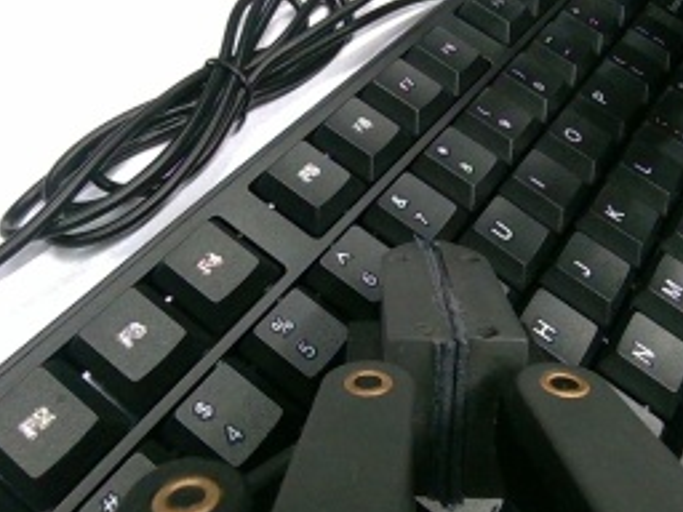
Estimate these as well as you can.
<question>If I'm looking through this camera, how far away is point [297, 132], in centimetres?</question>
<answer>~13.3 centimetres</answer>
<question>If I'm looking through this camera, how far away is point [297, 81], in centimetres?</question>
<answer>~16.6 centimetres</answer>
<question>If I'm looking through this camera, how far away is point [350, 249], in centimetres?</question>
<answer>~11.7 centimetres</answer>
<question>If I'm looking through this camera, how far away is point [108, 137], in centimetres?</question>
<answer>~14.2 centimetres</answer>
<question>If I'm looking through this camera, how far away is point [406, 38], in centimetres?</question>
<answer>~15.5 centimetres</answer>
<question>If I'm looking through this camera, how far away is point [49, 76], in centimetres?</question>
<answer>~16.2 centimetres</answer>
